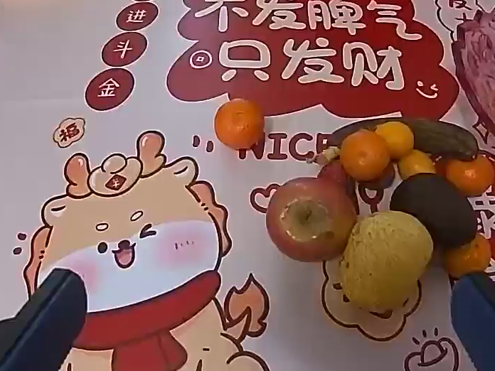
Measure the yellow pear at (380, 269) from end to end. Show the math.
Real size ≈ 7.1 cm
Edges: (364, 310), (404, 213)
Size in pixels = √((404 - 364)² + (310 - 213)²) = 105 px
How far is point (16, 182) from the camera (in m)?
0.38
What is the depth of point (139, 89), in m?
0.45
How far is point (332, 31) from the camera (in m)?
0.51
